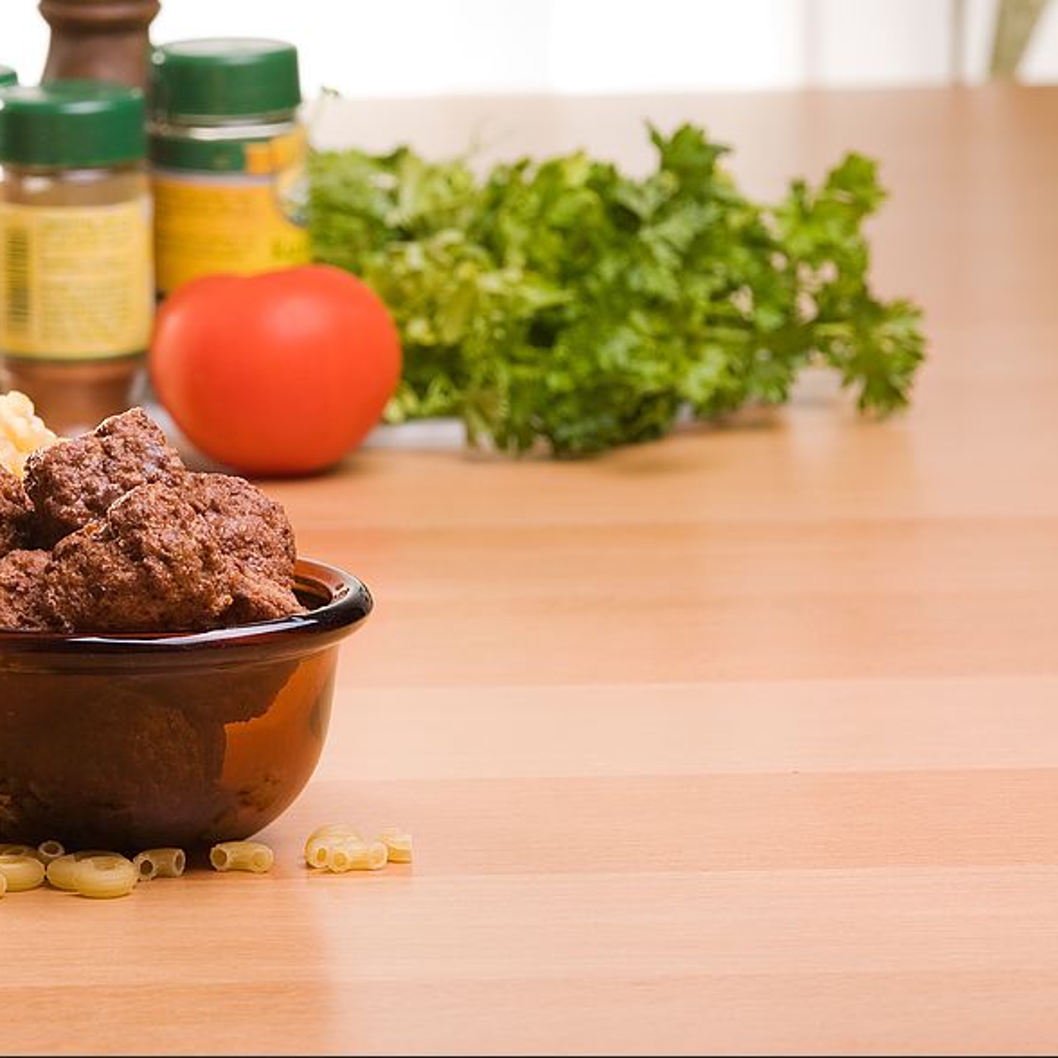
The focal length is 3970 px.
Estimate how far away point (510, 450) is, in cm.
137.1
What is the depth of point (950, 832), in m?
0.932
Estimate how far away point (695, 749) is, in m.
0.996
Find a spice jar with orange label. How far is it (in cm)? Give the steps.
Pixel: (69, 245)
Endpoints: (65, 83), (72, 432)
Apparent size = √((72 − 65)² + (432 − 83)²) = 349 px
True size ≈ 11.4 cm
Depth = focal length × true size / apparent size = 3970 × 11.4 / 349 = 129.7 cm
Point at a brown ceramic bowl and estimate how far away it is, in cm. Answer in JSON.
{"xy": [121, 722], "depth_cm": 87.3}
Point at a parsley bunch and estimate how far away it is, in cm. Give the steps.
Pixel: (612, 292)
Endpoints: (315, 254), (920, 313)
Apparent size = √((920 − 315)² + (313 − 254)²) = 608 px
True size ≈ 21.1 cm
Depth = focal length × true size / apparent size = 3970 × 21.1 / 608 = 137.8 cm
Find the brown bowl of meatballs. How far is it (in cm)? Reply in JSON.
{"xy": [103, 641], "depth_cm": 86.2}
